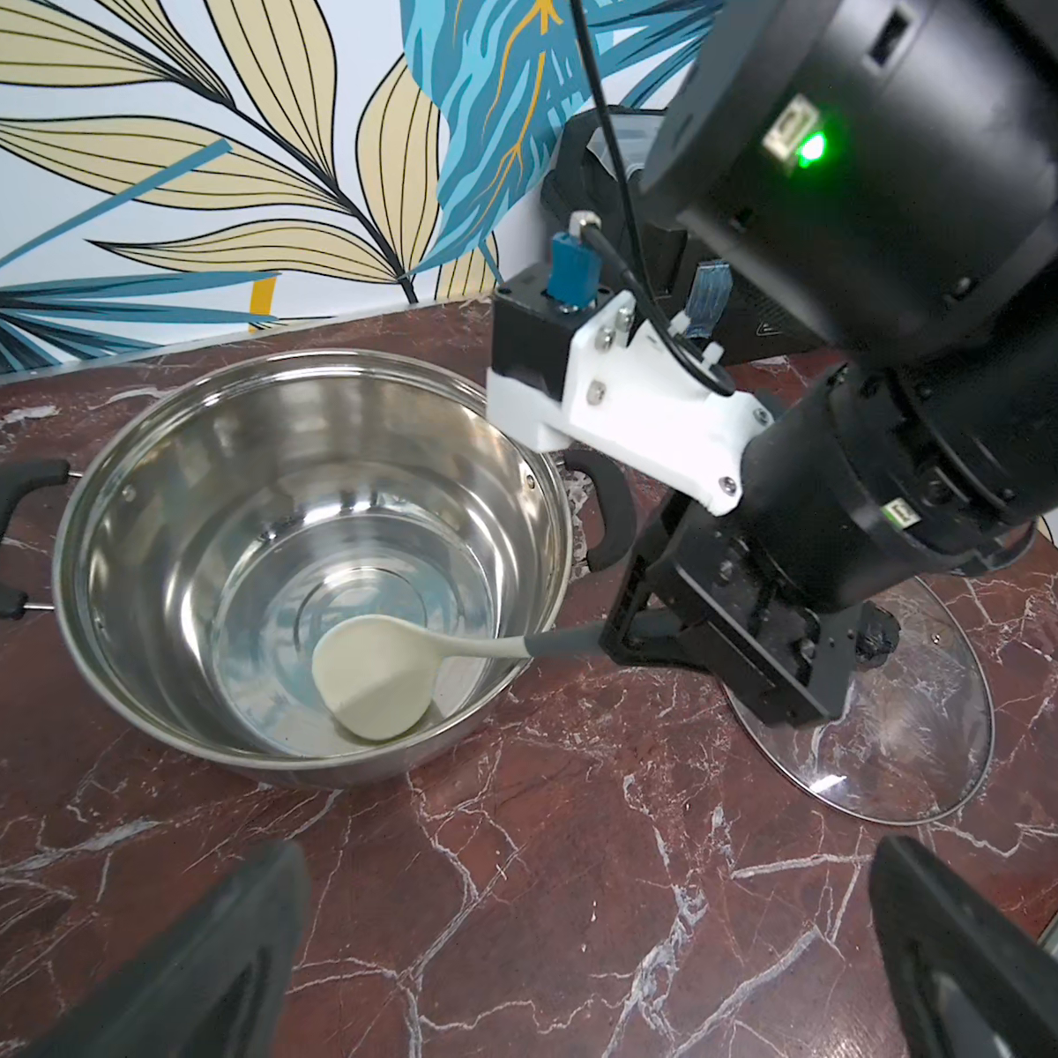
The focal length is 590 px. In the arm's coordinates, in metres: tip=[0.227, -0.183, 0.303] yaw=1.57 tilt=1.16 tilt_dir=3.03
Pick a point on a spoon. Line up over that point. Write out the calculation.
Spoon: at (350, 674)
Spot straight below the gripper: (457, 985)
Offset right in the picture ≈ -0.089 m
Offset up in the picture ≈ 0.149 m
Picture right, in the arm's axes = (cos(yaw), sin(yaw)) = (cos(1.57), sin(1.57)) = (0.001, 1.000)
Picture up, in the arm's axes = (-sin(yaw), cos(yaw)) = (-1.000, 0.001)
Move = offset right · picture right + offset up · picture up = -0.089 · (0.001, 1.000) + 0.149 · (-1.000, 0.001) = (-0.149, -0.089) m
Goal = tip + move = (0.227, -0.183) + (-0.149, -0.089) = (0.078, -0.272) m
Distance to move = √((-0.149)² + (-0.089)²) = 0.174 m
Lined up to begin with (within 0.02 m)? 0.174 ≥ 0.02, so no
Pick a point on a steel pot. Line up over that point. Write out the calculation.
Steel pot: at (315, 490)
Spot straight below the gripper: (457, 985)
Offset right in the picture ≈ -0.139 m
Offset up in the picture ≈ 0.266 m
Picture right, in the arm's axes = (cos(yaw), sin(yaw)) = (cos(1.57), sin(1.57)) = (0.001, 1.000)
Picture up, in the arm's axes = (-sin(yaw), cos(yaw)) = (-1.000, 0.001)
Move = offset right · picture right + offset up · picture up = -0.139 · (0.001, 1.000) + 0.266 · (-1.000, 0.001) = (-0.266, -0.139) m
Goal = tip + move = (0.227, -0.183) + (-0.266, -0.139) = (-0.039, -0.322) m
Distance to move = √((-0.266)² + (-0.139)²) = 0.300 m
Lined up to begin with (within 0.02 m)? 0.300 ≥ 0.02, so no
